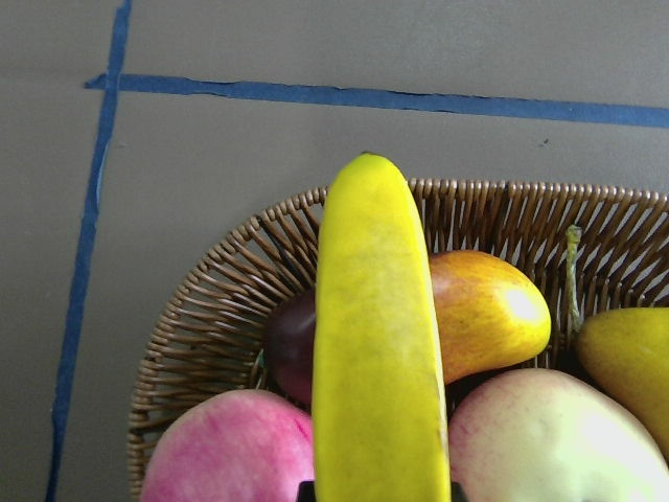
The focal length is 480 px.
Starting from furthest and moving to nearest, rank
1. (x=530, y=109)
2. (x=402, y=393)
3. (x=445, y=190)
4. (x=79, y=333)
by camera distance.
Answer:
(x=79, y=333) > (x=530, y=109) > (x=445, y=190) > (x=402, y=393)

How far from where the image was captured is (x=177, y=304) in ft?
0.72

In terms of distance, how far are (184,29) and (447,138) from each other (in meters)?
0.16

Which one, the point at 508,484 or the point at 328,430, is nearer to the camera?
the point at 328,430

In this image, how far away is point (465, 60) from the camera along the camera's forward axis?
25.8cm

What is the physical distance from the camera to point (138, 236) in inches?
10.73

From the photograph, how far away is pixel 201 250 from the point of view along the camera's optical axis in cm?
26.7

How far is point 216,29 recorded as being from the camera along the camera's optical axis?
277mm

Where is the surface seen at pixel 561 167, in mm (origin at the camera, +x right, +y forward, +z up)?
(116, 247, 42)

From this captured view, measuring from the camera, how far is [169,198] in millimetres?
272

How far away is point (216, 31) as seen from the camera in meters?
0.28

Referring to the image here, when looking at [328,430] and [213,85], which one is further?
[213,85]

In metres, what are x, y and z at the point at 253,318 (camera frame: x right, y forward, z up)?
(-0.041, 0.243, -0.035)

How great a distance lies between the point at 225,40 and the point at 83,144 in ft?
0.34

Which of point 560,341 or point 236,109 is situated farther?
point 236,109

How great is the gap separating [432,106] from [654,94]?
112 millimetres

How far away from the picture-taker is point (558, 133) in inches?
9.81

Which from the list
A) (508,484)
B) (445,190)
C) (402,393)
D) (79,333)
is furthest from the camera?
(79,333)

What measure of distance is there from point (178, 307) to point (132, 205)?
8.6cm

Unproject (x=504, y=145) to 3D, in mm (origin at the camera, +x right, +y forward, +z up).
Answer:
(88, 252, 54)

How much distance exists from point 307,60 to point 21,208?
0.617 feet

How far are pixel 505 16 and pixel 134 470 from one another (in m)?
0.29

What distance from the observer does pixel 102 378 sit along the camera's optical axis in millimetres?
268
